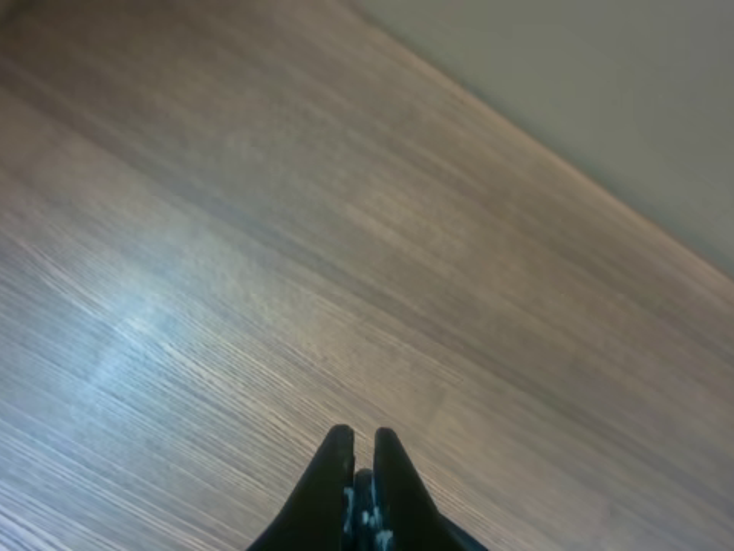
1. Checking: how far is the surface at [725, 155] from my camera right now in centimetres?
43.5
2. How far away does the surface at [531, 461] sit from the point where this was shot in centimetres?
39.5
3. Of the surface at [149, 365] and the surface at [545, 104], which sits deeper in the scene?
surface at [545, 104]
4. Who's farther from the camera here, the surface at [713, 274] or the surface at [245, 421]?
surface at [713, 274]
5. i need the depth for the surface at [46, 216]
[centimetres]
35.9
6. Length of the straight line joining the surface at [245, 421] and the surface at [531, 461] in centimetres?
22.7
